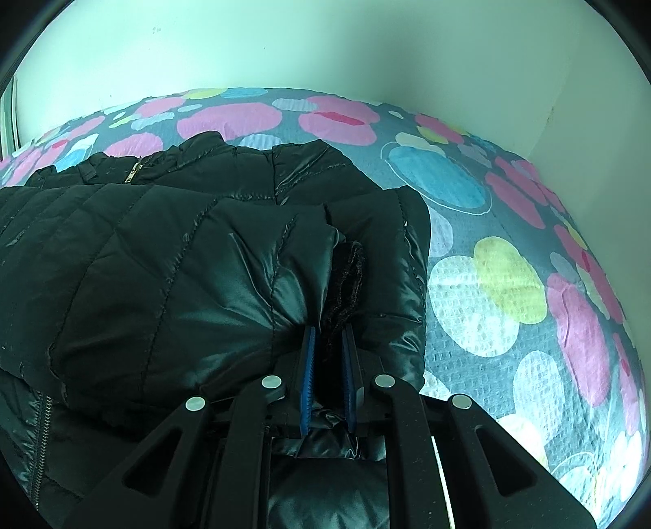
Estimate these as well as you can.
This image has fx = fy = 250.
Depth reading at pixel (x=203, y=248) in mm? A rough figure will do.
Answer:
101 mm
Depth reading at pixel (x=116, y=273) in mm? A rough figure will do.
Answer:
82 mm
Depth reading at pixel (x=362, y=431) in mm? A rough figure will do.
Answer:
63 mm
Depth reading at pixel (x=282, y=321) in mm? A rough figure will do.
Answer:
106 mm
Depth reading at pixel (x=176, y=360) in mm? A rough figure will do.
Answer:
80 mm
